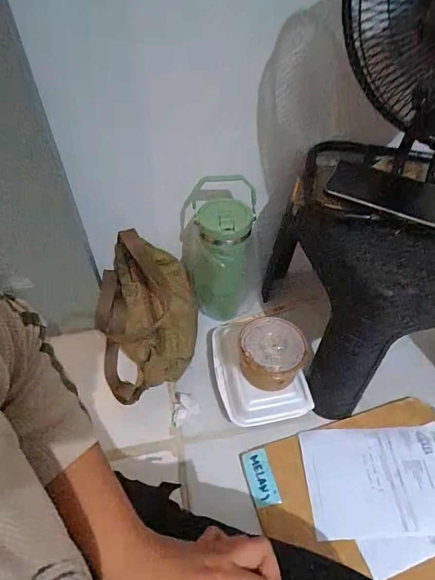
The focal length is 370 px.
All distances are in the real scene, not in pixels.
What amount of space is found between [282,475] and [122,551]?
338 mm

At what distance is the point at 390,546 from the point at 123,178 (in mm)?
724

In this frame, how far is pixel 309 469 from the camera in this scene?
1.823 ft

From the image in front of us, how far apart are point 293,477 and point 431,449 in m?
0.220

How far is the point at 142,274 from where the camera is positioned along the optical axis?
0.668m

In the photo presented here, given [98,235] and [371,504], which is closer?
[371,504]

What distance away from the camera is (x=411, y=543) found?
499 millimetres

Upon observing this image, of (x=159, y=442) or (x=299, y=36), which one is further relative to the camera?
(x=159, y=442)

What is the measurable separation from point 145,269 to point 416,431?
1.696 feet

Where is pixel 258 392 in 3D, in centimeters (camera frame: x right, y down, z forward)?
(6.4, 15.9, 58.0)

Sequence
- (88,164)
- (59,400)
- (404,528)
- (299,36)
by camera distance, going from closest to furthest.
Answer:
(59,400) < (299,36) < (404,528) < (88,164)

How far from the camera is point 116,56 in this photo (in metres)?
0.327

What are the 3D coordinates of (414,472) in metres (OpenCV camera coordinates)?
(0.292, 0.270, 0.554)

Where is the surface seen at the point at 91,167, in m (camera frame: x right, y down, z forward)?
(-0.231, -0.224, 0.686)

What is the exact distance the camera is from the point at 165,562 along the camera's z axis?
0.272 metres

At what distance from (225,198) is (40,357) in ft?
1.280

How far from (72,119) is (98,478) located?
1.542ft

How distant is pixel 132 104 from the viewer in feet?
1.532

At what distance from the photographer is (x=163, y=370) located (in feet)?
1.840

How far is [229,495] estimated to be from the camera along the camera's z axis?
54.1 centimetres

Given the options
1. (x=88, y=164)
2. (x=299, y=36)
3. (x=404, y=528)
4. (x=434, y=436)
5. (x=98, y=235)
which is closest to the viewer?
(x=299, y=36)

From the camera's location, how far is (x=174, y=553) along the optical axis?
0.921 feet

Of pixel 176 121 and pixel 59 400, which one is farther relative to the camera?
pixel 176 121
